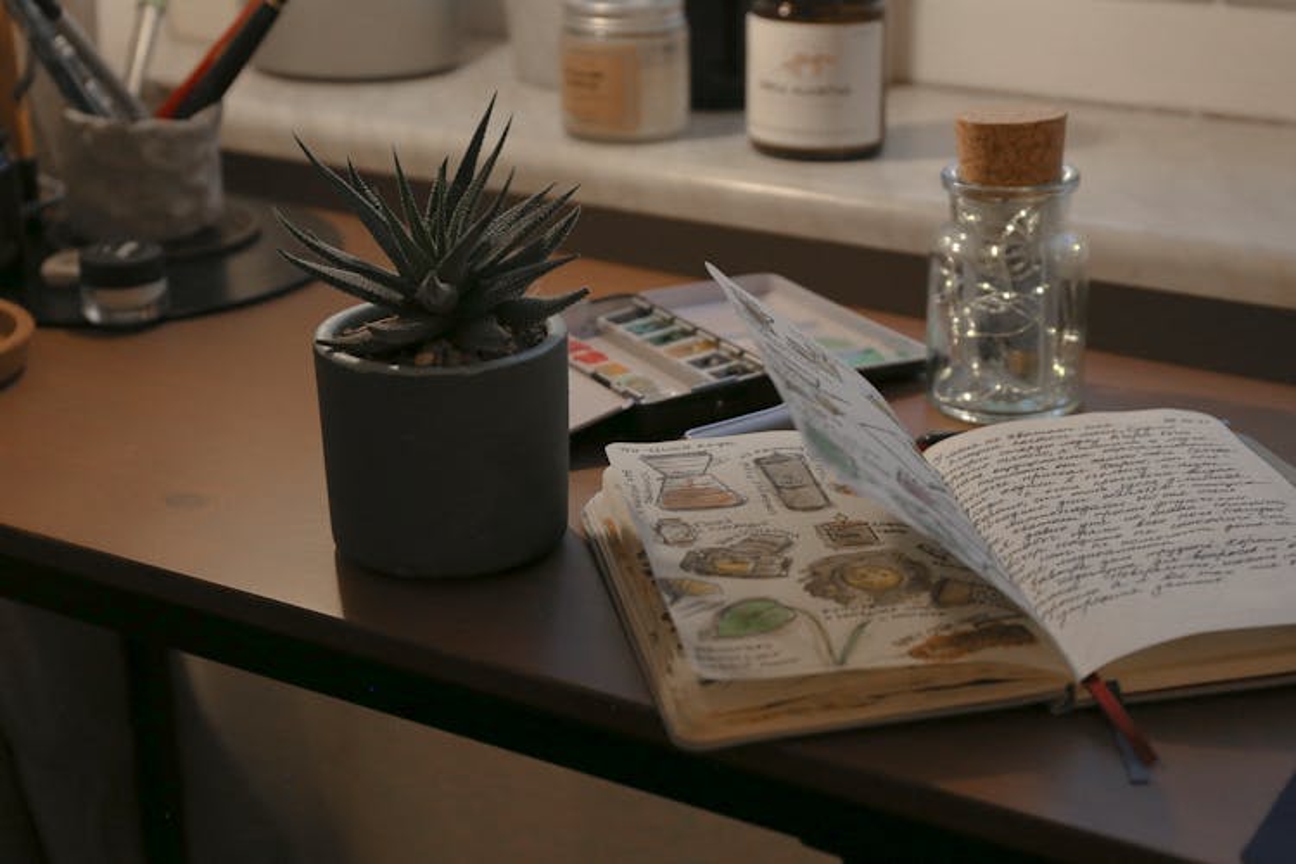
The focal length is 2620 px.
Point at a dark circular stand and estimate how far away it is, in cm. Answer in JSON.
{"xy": [197, 265], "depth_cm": 128.0}
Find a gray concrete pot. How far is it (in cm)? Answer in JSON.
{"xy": [443, 458], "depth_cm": 93.7}
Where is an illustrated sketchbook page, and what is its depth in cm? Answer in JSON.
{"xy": [802, 567], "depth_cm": 93.4}
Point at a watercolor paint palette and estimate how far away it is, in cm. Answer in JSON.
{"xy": [702, 353], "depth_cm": 112.2}
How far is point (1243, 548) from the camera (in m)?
0.942
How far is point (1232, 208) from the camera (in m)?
1.214
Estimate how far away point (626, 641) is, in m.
0.927
